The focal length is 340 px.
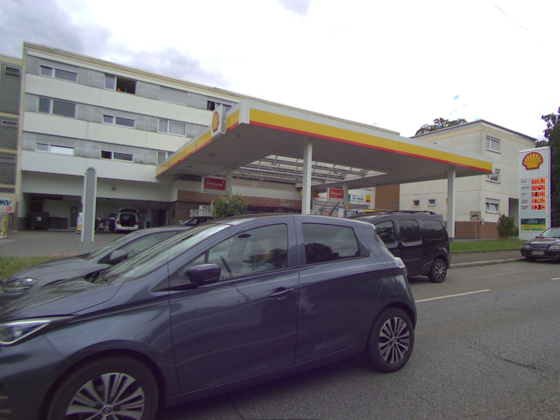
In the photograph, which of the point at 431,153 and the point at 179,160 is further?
the point at 179,160

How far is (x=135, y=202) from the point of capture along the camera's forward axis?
33099mm

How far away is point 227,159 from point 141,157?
10845mm

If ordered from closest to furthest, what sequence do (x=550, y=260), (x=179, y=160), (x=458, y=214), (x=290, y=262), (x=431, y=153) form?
(x=290, y=262), (x=550, y=260), (x=431, y=153), (x=179, y=160), (x=458, y=214)

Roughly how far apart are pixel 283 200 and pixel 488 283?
82.9 feet

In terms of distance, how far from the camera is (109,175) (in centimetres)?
2757

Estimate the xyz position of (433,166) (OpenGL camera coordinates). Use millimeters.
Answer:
(9864, 2679, -21958)

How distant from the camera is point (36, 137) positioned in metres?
25.4

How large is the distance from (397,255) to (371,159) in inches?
695

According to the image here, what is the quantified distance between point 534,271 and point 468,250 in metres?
5.87

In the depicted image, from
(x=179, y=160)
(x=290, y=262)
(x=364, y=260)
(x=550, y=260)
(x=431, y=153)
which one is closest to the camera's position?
(x=364, y=260)

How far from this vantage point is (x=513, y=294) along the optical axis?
706 cm

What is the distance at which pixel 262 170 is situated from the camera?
2724 centimetres

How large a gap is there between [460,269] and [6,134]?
32533 millimetres

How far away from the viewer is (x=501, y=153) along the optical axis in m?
32.0

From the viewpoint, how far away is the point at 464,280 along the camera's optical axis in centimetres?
882

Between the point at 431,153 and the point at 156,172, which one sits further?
the point at 156,172

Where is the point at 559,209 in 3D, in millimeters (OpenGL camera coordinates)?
(36374, 32, -44028)

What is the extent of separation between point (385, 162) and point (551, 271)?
38.9ft

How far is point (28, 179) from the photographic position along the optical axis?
1032 inches

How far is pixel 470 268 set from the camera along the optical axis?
37.6 feet

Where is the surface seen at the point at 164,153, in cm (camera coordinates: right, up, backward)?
(-989, 462, -2973)

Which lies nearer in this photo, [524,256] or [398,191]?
[524,256]
